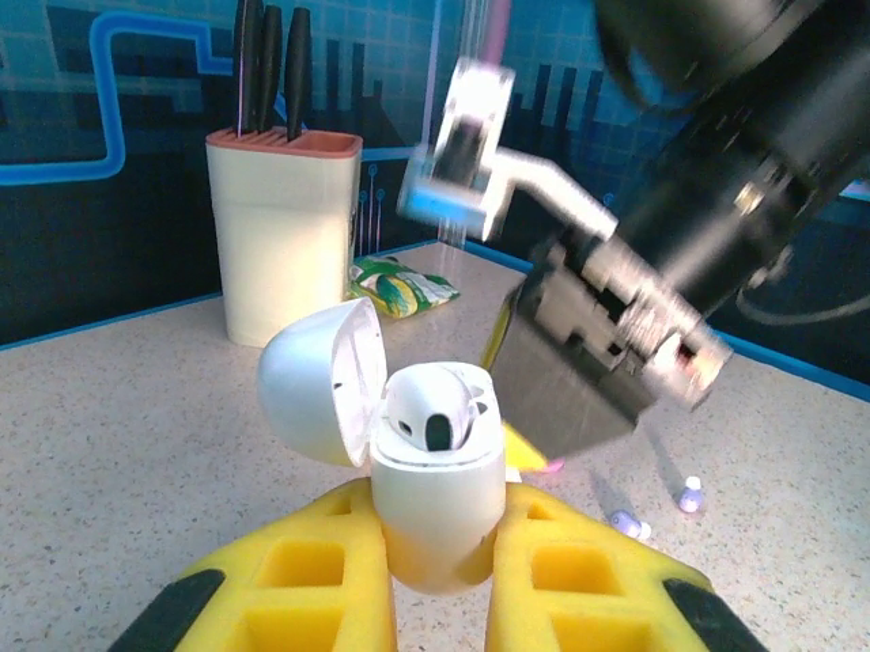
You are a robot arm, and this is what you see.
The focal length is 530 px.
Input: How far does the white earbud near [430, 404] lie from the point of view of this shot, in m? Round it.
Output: 0.08 m
